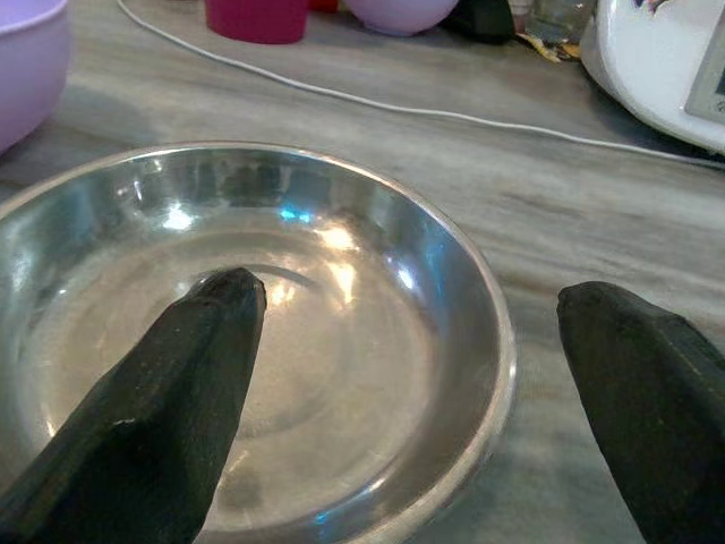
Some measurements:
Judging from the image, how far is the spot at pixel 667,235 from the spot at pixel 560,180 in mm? 67 millimeters.
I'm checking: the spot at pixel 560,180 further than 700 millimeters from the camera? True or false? False.
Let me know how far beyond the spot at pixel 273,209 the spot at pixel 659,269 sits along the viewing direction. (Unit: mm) 41 millimeters.
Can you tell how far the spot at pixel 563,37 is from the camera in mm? 542 millimeters.
